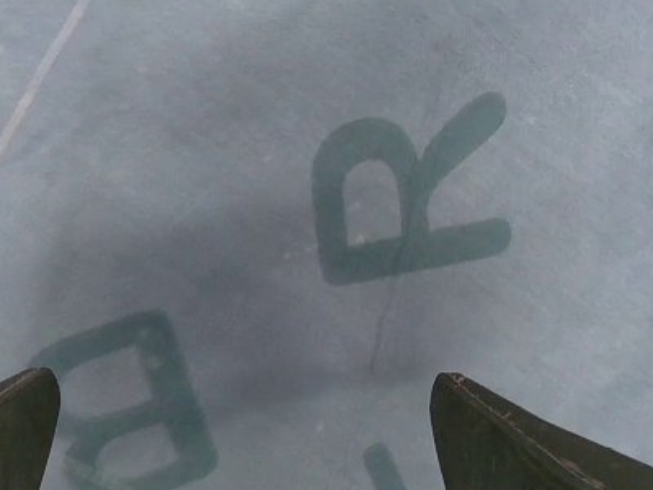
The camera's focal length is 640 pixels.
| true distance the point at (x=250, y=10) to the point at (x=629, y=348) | 15 cm |
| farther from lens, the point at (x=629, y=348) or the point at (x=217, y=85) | The point at (x=629, y=348) |
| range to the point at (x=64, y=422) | 17 cm |
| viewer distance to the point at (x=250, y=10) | 17 cm |
